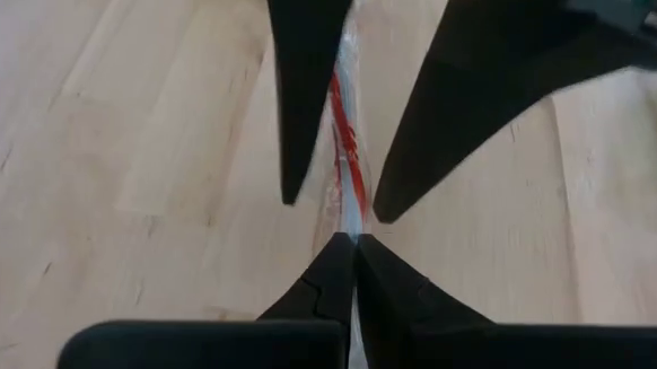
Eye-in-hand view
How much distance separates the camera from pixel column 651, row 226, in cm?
20.8

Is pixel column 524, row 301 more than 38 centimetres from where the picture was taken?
no

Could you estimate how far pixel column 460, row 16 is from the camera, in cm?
10.6

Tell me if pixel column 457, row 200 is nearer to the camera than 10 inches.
yes

